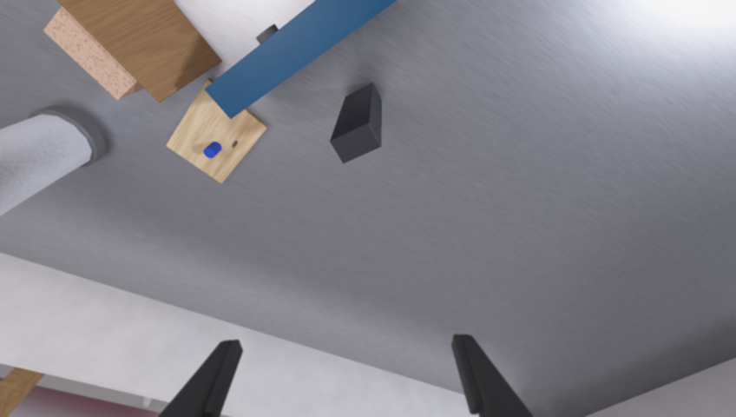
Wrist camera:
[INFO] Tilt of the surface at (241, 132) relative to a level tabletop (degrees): 0
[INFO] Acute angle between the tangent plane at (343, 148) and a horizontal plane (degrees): 0
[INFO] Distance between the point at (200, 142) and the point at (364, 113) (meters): 0.281
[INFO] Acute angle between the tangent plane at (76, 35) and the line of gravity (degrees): 90
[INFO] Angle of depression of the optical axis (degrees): 54
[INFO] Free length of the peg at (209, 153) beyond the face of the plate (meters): 0.023
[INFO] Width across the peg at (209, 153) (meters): 0.016
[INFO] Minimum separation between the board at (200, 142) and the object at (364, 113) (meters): 0.120
